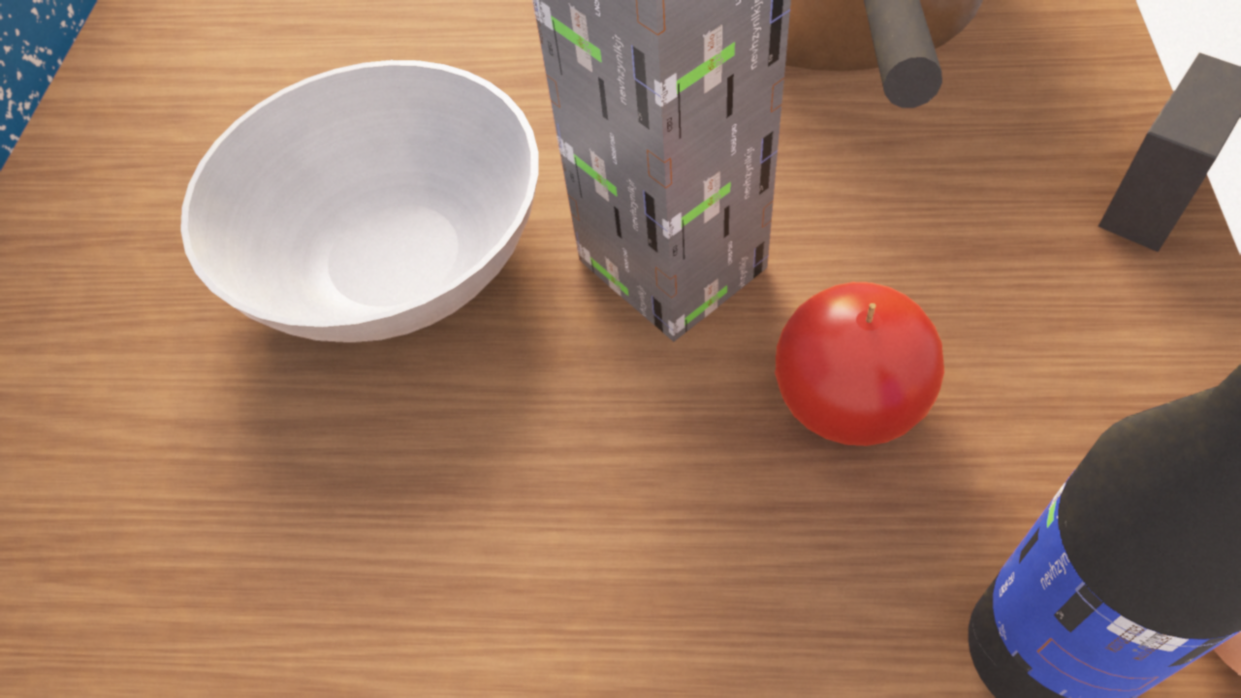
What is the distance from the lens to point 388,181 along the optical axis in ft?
1.730

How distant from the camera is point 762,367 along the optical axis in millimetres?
450

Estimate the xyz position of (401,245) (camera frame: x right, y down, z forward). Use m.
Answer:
(-0.119, -0.056, 0.506)

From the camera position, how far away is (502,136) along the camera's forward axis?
49.3 centimetres

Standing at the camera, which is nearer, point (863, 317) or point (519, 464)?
point (863, 317)

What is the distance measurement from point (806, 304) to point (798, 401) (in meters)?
0.042

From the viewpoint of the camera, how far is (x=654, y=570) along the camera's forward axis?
1.306 ft

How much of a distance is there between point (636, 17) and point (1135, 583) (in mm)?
227

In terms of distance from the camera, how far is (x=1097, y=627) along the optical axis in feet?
0.898

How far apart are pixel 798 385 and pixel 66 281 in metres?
0.404

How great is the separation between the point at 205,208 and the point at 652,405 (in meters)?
0.244

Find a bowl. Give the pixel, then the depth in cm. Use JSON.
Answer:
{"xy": [363, 201], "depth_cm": 52.4}

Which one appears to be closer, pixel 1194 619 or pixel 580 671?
pixel 1194 619

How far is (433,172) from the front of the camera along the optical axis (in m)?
0.524

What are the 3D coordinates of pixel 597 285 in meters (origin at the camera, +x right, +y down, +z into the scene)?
(-0.012, -0.033, 0.485)

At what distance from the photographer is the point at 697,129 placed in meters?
0.360

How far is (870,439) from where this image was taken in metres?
0.391

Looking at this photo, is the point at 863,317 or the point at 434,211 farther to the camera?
the point at 434,211
